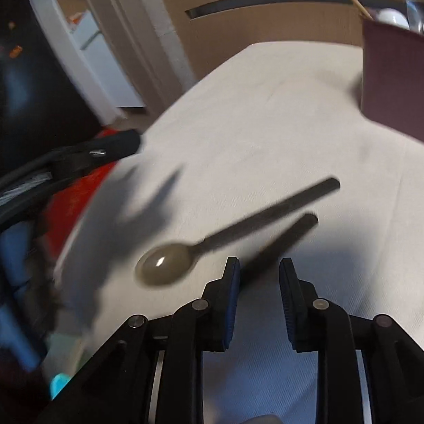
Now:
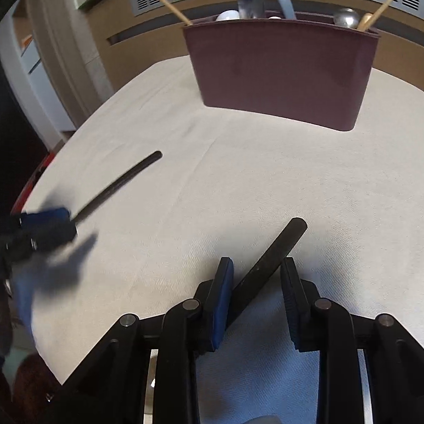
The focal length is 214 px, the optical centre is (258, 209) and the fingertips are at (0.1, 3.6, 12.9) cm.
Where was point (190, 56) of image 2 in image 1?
[366, 58]
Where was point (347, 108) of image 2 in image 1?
out of view
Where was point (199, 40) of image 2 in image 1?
[384, 41]
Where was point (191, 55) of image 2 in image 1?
[368, 56]
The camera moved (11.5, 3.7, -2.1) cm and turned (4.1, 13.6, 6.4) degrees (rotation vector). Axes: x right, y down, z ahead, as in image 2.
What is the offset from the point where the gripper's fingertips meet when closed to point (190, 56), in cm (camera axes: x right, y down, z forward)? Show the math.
In image 1: (366, 58)
Lens distortion: too large to triangulate
Estimated depth: about 17.5 cm
Right of the camera: about -7.1 cm
Down from the camera: about -16.1 cm
Offset = (right, down, depth) - fingertips = (-7.1, -16.1, 17.5) - (0.1, 3.6, 12.9) = (-7.2, -19.7, 4.6) cm
If I closed now, would that point be between the fingertips? no
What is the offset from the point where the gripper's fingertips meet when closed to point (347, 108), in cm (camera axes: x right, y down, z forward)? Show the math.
In image 1: out of view, so can't triangulate
Estimated depth: about 16.9 cm
Right of the camera: about 8.3 cm
Down from the camera: about -9.3 cm
Offset = (right, down, depth) - fingertips = (8.3, -9.3, 16.9) - (0.1, 3.6, 12.9) = (8.2, -12.9, 4.0) cm
If I closed now, would that point be between the fingertips? no
